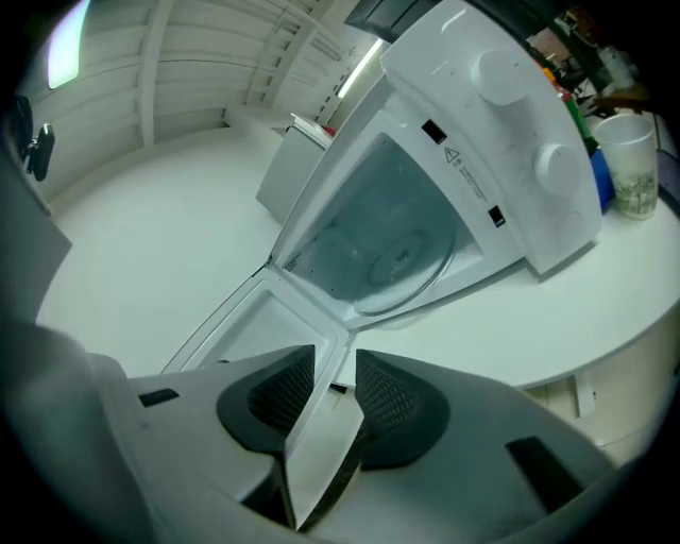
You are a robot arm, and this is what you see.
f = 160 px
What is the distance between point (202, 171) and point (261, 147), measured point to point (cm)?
65.5 cm.
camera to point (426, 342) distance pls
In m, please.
0.199 m.
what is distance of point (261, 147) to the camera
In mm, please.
1227 mm.
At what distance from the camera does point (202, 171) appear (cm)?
83.3 cm.
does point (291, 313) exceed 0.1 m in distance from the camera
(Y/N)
Y.
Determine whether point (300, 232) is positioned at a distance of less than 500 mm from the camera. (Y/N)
Y.
